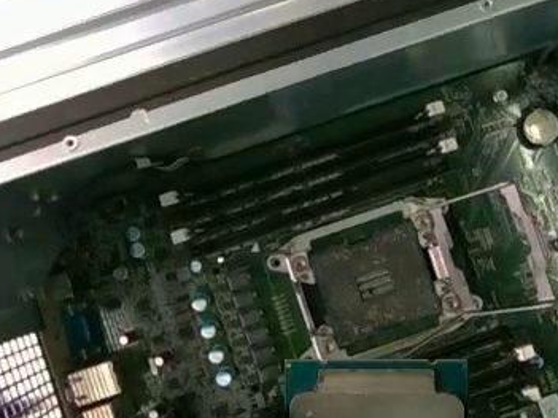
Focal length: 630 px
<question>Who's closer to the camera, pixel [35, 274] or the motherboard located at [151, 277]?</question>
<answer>The nearer one is pixel [35, 274].</answer>
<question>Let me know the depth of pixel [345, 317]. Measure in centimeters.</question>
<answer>Its depth is about 33.8 cm.</answer>
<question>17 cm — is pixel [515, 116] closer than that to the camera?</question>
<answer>Nope.</answer>
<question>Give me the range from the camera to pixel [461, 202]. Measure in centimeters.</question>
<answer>About 33.7 cm.</answer>
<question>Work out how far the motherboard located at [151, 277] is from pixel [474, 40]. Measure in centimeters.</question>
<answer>20.7 cm</answer>
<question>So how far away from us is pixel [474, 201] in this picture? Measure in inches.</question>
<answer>Close to 13.3 in.</answer>
